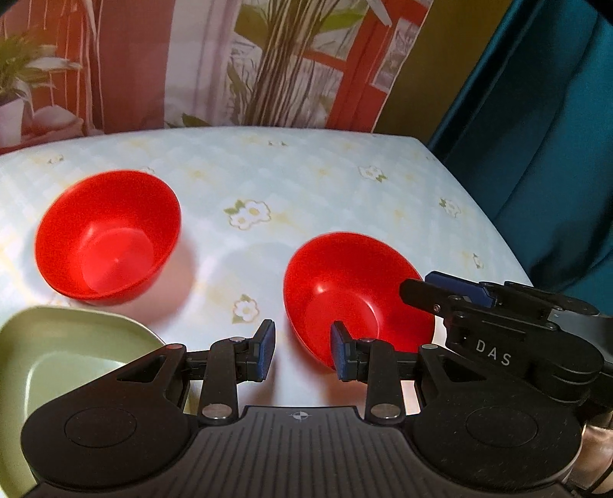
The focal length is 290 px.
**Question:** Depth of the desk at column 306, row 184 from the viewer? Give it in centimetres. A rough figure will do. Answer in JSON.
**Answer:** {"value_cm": 34}

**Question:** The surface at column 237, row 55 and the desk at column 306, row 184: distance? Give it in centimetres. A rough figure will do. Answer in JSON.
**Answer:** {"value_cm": 24}

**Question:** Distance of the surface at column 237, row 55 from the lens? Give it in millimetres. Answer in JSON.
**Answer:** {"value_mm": 347}

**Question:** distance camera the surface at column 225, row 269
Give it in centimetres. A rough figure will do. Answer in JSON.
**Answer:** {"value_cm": 24}

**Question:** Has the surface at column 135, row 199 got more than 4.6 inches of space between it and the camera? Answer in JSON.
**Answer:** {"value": true}

